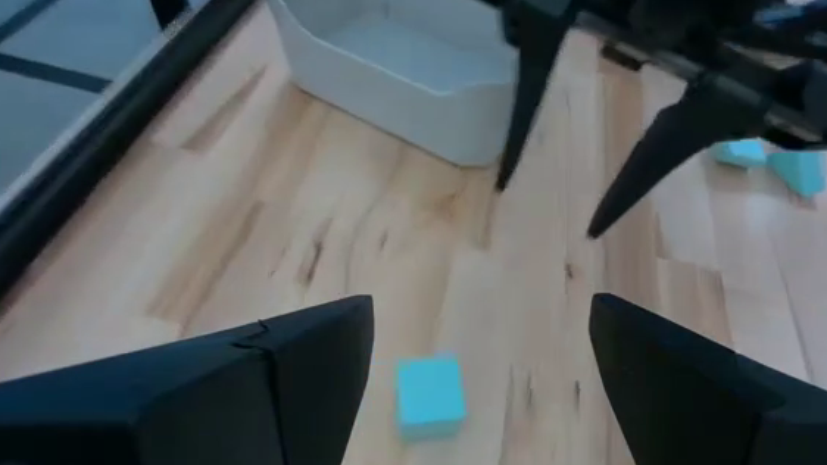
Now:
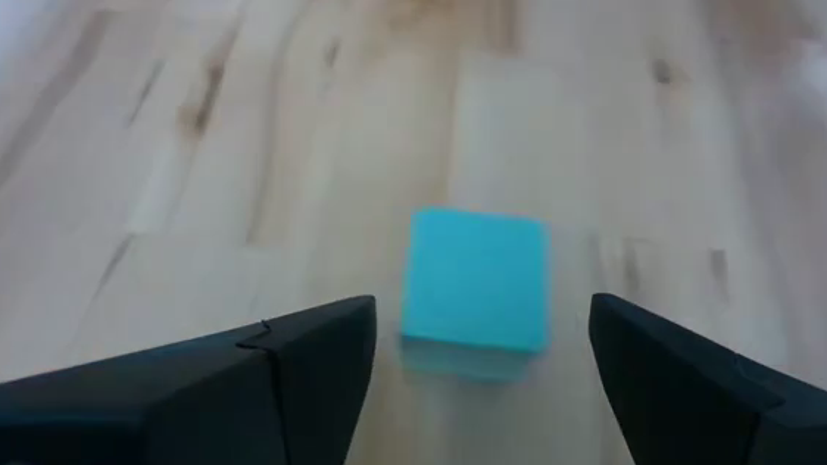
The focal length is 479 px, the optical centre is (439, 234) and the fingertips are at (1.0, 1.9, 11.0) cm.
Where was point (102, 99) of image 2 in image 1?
[257, 258]
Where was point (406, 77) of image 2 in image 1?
[422, 262]
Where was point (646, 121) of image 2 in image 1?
[555, 302]
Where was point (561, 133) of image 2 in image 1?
[505, 305]
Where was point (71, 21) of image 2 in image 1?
[242, 207]
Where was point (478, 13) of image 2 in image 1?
[470, 222]
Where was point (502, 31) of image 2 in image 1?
[482, 235]
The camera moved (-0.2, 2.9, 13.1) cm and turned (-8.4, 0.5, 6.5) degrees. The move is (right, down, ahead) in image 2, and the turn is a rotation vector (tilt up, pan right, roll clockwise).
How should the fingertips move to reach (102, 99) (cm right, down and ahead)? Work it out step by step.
Same point in image 1: (257, 258)
Lens distortion: small
Without the rotation = (257, 258) rotated by (8.4, -0.5, -6.5) degrees = (252, 209)
Disparity in x = 252 - 102 = 150 px
Pixels from centre = 252 - 439 = -187 px
Depth = (focal length × move right - pixels from centre × move ahead) / disparity = (479 × (-0.2) - (-187) × 13.1) / 150 = (-95.8 - (-2449.7)) / 150 = 2353.9 / 150 = 15.7 cm
Right of the camera ≈ -11.2 cm
Down from the camera ≈ -4.5 cm
Offset = (right, down, depth) - fingertips = (-11.2, -4.5, 15.7) - (1.0, 1.9, 11.0) = (-12.2, -6.4, 4.7) cm
Would closing now pinch that exact spot? no
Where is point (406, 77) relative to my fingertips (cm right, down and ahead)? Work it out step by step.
Same point in image 1: (422, 262)
Lens distortion: small
Without the rotation = (422, 262) rotated by (8.4, -0.5, -6.5) degrees = (417, 194)
Disparity in y = 194 - 77 = 117 px
Pixels from centre = 194 - 234 = -40 px
Depth = (focal length × move down - pixels from centre × move ahead) / disparity = (479 × 2.9 - (-40) × 13.1) / 117 = (1389.1 - (-524)) / 117 = 1913.1 / 117 = 16.4 cm
Right of the camera = (x - centre x) × depth / focal length = (406 - 439) × 16.4 / 479 = -1.1 cm
Down from the camera = (y - centre y) × depth / focal length = (77 - 234) × 16.4 / 479 = -5.4 cm
Offset = (right, down, depth) - fingertips = (-1.1, -5.4, 16.4) - (1.0, 1.9, 11.0) = (-2.1, -7.3, 5.4) cm
Would closing now pinch that exact spot? no
